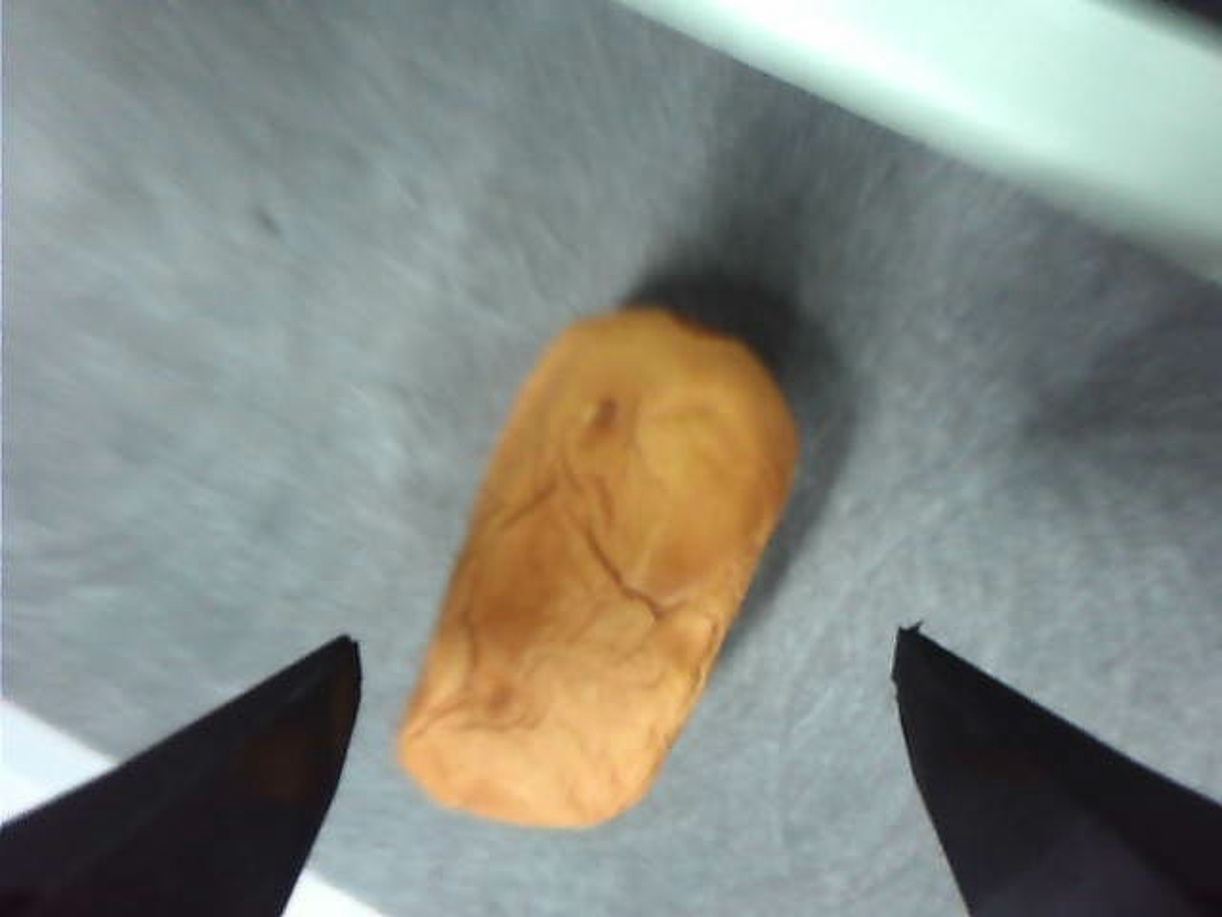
1. Verify: width of the orange-brown potato > 2 centimetres? (Y/N)
Y
2. how long is the orange-brown potato actually, not in the image
Round it. Say it as you would aloud.
nine centimetres
3. Depth reading at the orange-brown potato? Round it. Say it as you would aloud.
twelve centimetres
